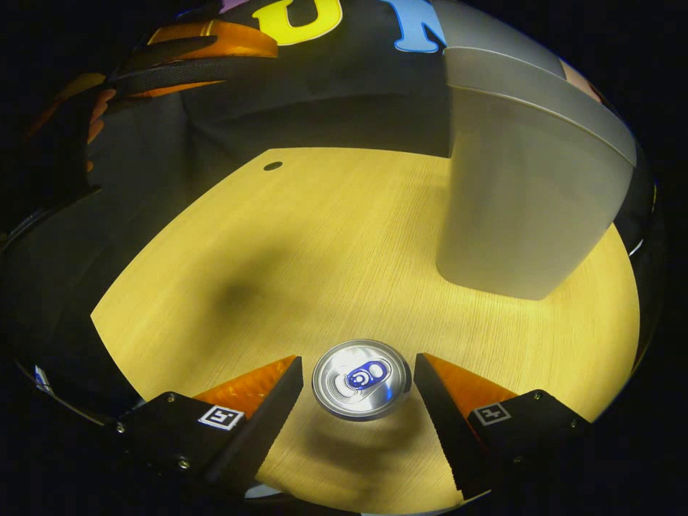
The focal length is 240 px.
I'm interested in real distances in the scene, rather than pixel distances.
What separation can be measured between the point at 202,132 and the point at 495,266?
0.925 m

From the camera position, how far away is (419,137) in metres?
0.524

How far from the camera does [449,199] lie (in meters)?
0.204

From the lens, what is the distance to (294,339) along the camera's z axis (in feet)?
0.800

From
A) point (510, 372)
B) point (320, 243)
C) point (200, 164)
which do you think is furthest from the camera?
point (200, 164)

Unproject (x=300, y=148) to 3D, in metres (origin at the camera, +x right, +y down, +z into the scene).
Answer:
(-0.141, -0.383, 0.636)

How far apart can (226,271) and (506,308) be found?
39.9cm

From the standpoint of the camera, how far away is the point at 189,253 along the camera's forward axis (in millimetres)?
379

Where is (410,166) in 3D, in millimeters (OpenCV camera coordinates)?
(148, -241, 479)

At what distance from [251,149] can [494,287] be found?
0.813m

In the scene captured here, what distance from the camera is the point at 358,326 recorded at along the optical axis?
0.802 ft

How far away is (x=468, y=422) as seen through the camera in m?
0.061

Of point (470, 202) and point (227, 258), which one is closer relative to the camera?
point (470, 202)

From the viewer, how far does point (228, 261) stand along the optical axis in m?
0.346

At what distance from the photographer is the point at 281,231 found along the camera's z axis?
376 millimetres

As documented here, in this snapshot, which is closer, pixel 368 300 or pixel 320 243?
pixel 368 300

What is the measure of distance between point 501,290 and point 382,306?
0.151 meters

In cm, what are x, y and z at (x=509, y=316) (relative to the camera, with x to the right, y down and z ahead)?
(19.6, 7.9, 21.6)

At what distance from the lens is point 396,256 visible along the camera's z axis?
30.7 cm

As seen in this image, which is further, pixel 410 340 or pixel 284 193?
pixel 284 193

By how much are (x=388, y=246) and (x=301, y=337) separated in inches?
7.08

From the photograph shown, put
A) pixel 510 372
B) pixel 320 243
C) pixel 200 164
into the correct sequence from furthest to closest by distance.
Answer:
pixel 200 164 > pixel 320 243 > pixel 510 372

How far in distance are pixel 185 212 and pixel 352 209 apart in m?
0.451
